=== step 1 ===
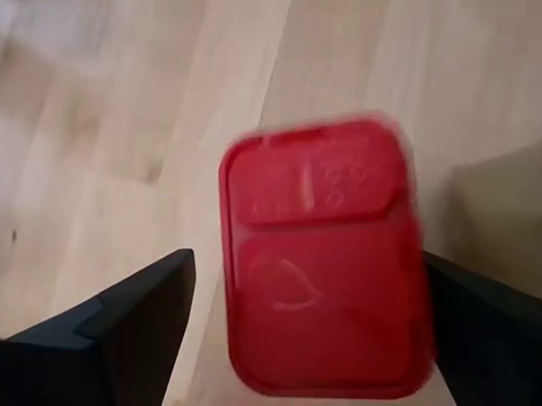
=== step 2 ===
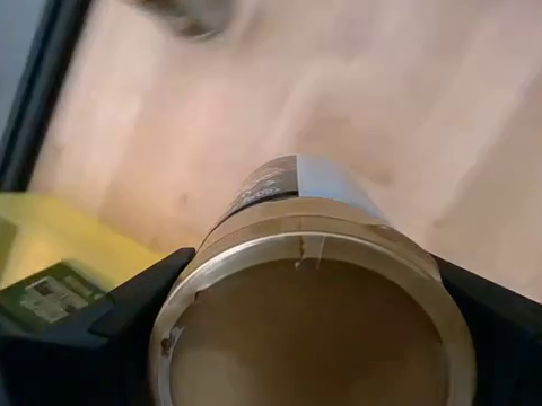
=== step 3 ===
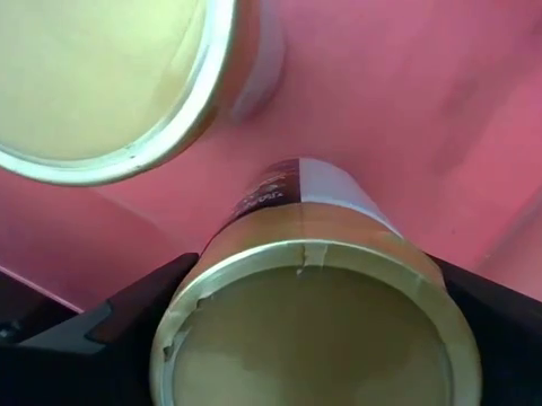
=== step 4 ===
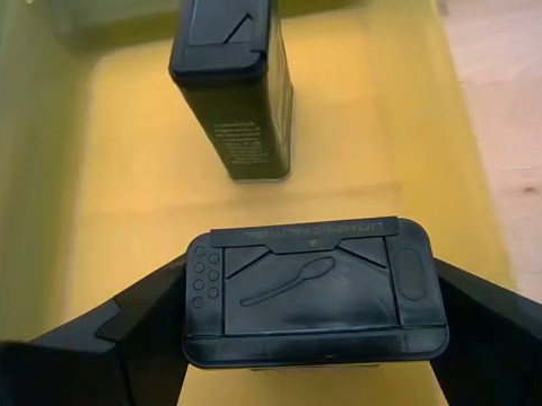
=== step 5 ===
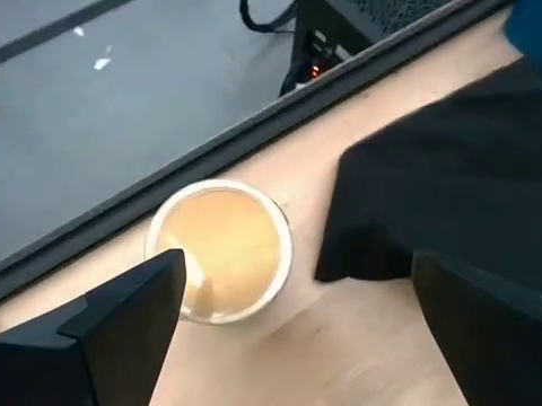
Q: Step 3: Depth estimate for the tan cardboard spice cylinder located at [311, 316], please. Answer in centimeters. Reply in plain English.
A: I'd estimate 6.3 cm.
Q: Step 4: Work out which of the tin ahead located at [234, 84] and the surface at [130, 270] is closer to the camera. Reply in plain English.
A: That would be the tin ahead located at [234, 84].
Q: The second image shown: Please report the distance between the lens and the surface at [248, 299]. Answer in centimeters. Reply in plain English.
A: 6.4 cm or so.
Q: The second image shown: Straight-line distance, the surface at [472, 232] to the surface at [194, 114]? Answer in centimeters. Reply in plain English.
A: ~22.1 cm
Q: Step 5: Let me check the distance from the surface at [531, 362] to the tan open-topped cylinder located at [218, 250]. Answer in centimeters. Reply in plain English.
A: That's roughly 10.4 cm.
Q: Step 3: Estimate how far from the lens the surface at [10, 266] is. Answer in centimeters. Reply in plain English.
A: That's 14.8 cm.
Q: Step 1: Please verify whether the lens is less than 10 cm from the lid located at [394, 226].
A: yes
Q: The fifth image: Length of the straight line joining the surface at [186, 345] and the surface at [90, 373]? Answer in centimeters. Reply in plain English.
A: It comes to 18.8 cm.
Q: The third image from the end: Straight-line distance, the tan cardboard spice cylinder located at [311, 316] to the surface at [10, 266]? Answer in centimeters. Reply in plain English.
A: Somewhere around 14.3 cm.
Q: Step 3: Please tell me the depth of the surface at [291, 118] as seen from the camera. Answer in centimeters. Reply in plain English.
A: Approximately 16.7 cm.
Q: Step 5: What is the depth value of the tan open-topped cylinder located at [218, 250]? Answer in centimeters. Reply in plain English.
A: 14.4 cm.
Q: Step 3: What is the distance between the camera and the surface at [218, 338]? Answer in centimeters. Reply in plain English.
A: The surface at [218, 338] sits about 6.5 cm away.
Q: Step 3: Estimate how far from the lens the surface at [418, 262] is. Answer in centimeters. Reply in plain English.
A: Around 6.6 cm.
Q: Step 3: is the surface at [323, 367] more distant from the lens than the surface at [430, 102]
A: no
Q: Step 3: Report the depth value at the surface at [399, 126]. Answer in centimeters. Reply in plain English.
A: Estimated at 16.4 cm.
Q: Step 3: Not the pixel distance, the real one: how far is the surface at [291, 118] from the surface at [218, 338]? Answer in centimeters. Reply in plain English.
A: Straight line: 12.1 cm.
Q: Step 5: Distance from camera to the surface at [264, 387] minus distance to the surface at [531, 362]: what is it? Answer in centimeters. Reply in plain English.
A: Roughly 16.3 cm.
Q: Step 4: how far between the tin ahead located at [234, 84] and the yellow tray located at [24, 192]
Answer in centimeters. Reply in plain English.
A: Around 11.8 cm.
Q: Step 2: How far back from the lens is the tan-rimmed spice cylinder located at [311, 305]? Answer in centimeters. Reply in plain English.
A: Approximately 6.4 cm.
